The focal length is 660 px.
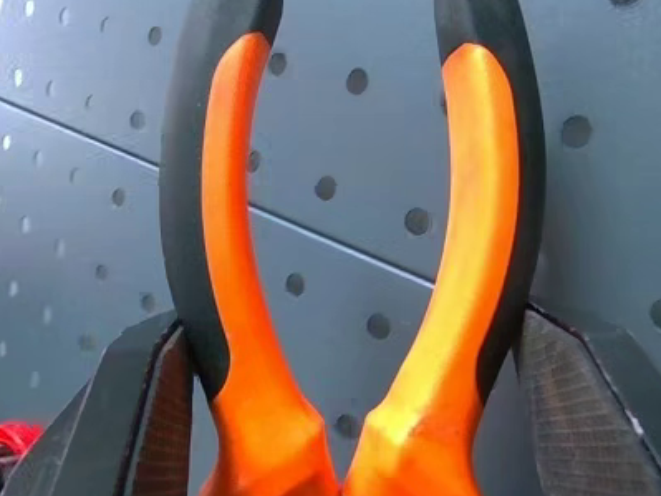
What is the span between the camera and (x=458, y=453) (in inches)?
3.32

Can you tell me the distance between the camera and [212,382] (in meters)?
0.085

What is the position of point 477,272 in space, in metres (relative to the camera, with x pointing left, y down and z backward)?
(-0.019, 0.003, -0.087)

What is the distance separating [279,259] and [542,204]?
8.5 cm

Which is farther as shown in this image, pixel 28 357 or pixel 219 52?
pixel 28 357

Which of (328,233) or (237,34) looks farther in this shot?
(328,233)

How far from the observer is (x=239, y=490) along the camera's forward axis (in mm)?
82

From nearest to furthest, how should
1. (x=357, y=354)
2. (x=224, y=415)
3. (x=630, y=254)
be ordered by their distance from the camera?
(x=224, y=415), (x=630, y=254), (x=357, y=354)

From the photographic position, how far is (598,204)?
124 millimetres

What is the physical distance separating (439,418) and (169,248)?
0.136 ft

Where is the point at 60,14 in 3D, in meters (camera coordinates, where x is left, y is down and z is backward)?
(0.092, -0.080, -0.219)

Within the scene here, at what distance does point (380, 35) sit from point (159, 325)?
9.2cm

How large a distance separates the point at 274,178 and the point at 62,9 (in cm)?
11.3

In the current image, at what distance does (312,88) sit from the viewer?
160mm

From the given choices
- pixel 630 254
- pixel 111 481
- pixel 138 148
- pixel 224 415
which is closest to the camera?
pixel 111 481

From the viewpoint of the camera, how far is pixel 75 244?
0.689 feet

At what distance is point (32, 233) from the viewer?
0.735 ft

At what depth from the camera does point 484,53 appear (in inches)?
3.52

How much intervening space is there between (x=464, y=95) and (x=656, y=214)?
5.0 centimetres

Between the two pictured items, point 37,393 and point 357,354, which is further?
point 37,393

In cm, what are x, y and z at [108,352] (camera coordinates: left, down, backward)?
(2.8, 1.3, -7.9)

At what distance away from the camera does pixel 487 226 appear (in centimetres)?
8.7
